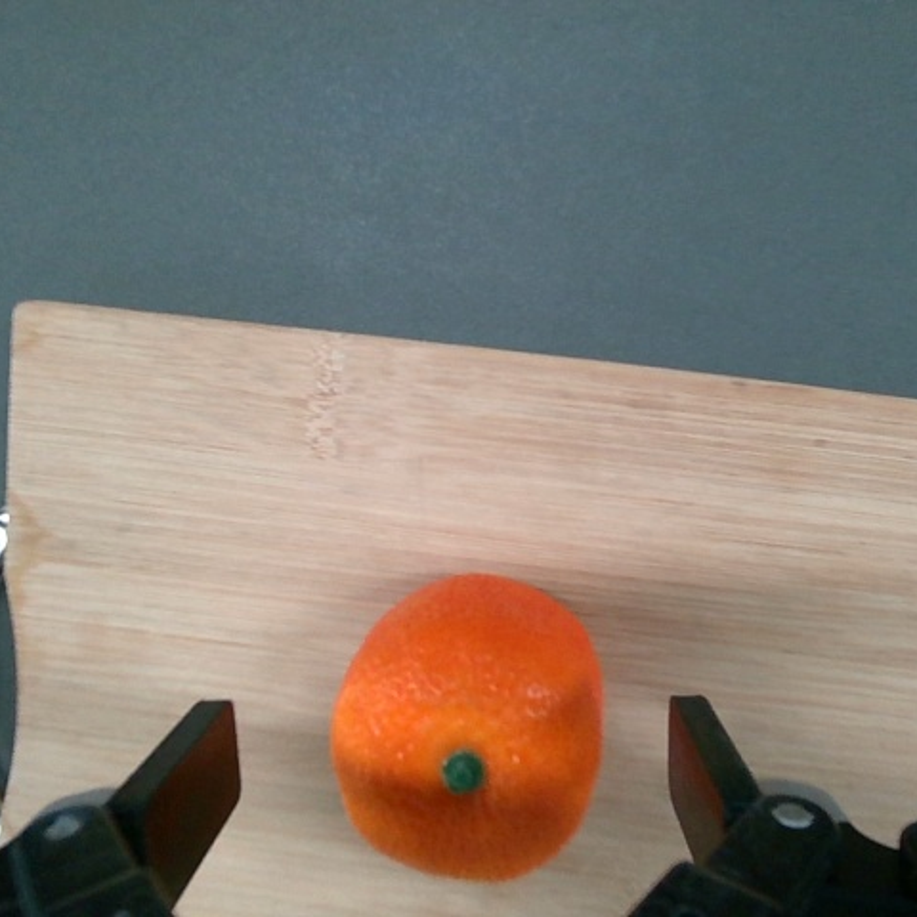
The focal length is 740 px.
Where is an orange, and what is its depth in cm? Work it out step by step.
Location: (469, 707)
Opposite edges: (444, 874), (493, 575)
Apparent size = √((493 - 444)² + (874 - 575)²) = 303 px
Real size ≈ 7.0 cm
Distance = focal length × real size / apparent size = 740 × 7.0 / 303 = 17.1 cm
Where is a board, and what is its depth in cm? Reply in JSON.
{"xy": [872, 572], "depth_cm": 20.2}
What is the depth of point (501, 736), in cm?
15.5
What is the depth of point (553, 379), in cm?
20.2
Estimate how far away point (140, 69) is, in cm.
21.0
